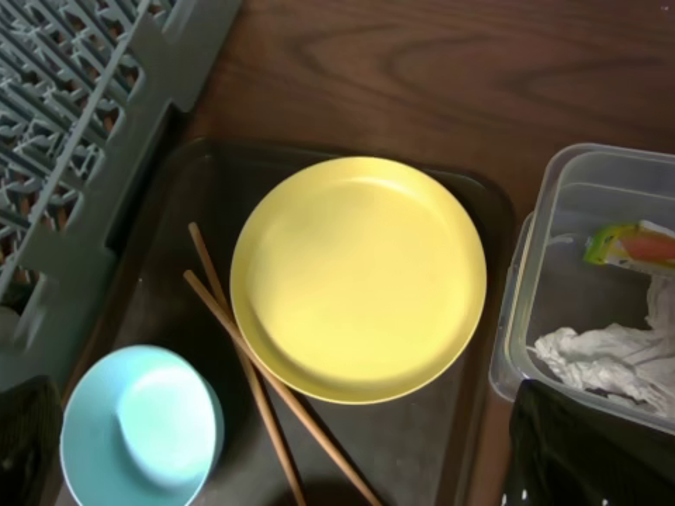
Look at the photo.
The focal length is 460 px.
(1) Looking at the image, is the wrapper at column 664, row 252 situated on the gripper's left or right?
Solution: right
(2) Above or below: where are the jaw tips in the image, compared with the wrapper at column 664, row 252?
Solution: below
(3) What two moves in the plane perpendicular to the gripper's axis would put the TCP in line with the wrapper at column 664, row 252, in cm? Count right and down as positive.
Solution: 23.9, 4.7
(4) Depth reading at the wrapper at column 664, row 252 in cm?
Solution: 28.3
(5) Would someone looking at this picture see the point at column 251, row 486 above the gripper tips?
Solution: no
